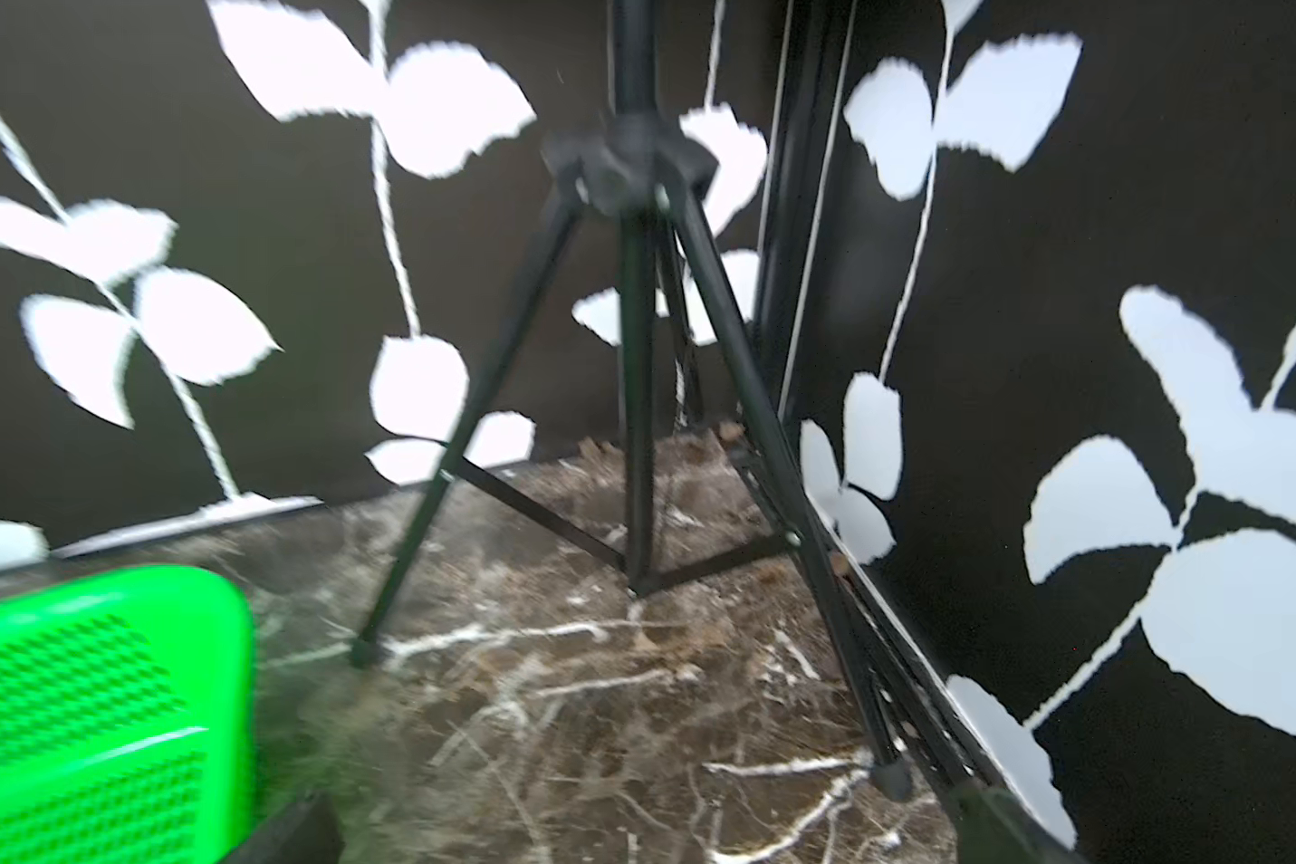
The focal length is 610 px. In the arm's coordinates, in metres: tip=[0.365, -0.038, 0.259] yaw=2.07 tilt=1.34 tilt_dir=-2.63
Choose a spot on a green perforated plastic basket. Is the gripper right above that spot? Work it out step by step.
Green perforated plastic basket: at (13, 753)
Spot straight below the gripper: below the picture
Gap right in the picture ≈ -0.345 m
Gap up in the picture ≈ 0.119 m
Picture right, in the arm's axes = (cos(yaw), sin(yaw)) = (cos(2.07), sin(2.07)) = (-0.479, 0.878)
Picture up, in the arm's axes = (-sin(yaw), cos(yaw)) = (-0.878, -0.479)
Move = gap right × picture right + gap up × picture up = -0.345 × (-0.479, 0.878) + 0.119 × (-0.878, -0.479) = (0.061, -0.360) m
Target = tip + move = (0.365, -0.038) + (0.061, -0.360) = (0.426, -0.398) m
Length of the move = √(0.061² + (-0.360)²) = 0.365 m
Lined up (within 0.02 m)? 0.365 ≥ 0.02, so no
